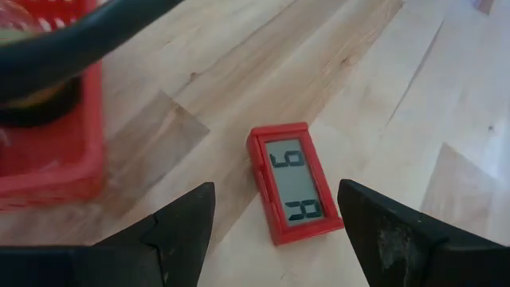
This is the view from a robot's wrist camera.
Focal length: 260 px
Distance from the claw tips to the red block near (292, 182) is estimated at 30 millimeters.
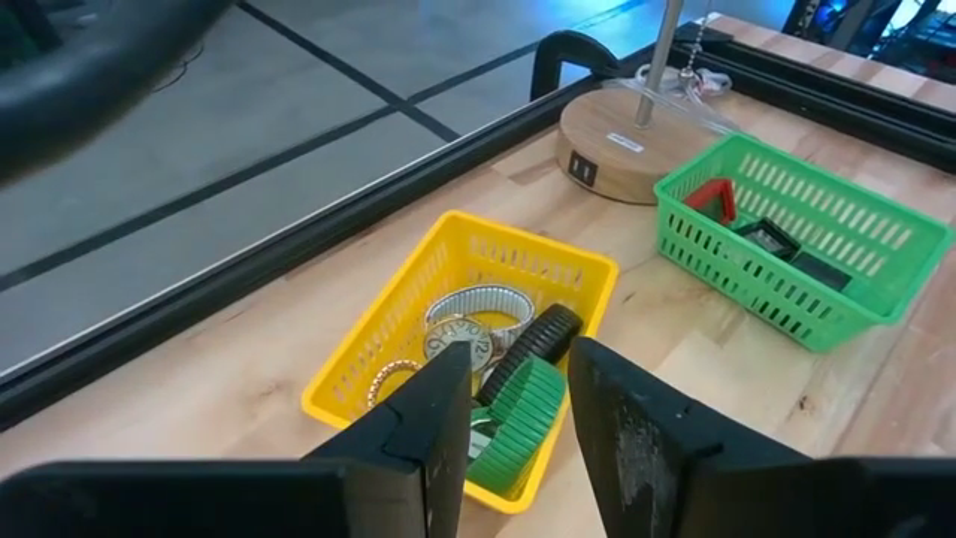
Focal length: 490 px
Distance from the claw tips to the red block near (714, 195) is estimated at 310 millimeters.
